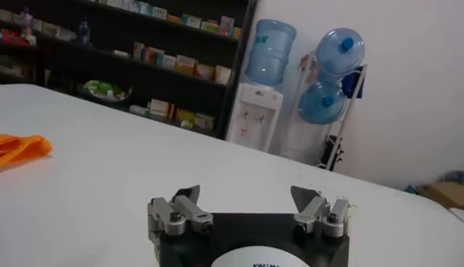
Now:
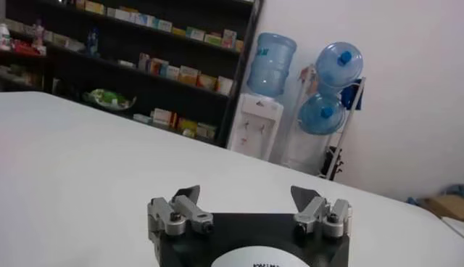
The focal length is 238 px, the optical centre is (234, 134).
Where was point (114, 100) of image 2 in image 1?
[110, 91]
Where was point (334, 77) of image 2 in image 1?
[335, 64]
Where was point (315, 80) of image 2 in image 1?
[316, 68]
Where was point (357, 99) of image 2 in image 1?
[359, 87]
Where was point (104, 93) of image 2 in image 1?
[98, 84]
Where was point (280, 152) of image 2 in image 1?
[280, 141]
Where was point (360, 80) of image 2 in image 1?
[362, 68]
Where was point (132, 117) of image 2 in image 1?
[128, 109]
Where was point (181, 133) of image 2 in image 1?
[179, 124]
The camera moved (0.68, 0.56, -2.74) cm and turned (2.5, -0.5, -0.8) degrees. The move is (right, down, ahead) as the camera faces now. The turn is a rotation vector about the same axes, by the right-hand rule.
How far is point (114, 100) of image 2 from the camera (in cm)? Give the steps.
Same point in image 1: (110, 91)
Lens distortion: small
Without the rotation = (110, 91) rotated by (-2.5, 0.5, 0.8) degrees = (114, 100)
Shift in x = 114 - 114 = 0 px, too small to triangulate
Depth ≈ 181.2 cm
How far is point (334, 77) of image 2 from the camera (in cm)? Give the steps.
Same point in image 1: (335, 64)
Lens distortion: small
Without the rotation = (335, 64) rotated by (-2.5, 0.5, 0.8) degrees = (337, 76)
Shift in x = 337 - 334 = 3 px, too small to triangulate
Depth ≈ 144.1 cm
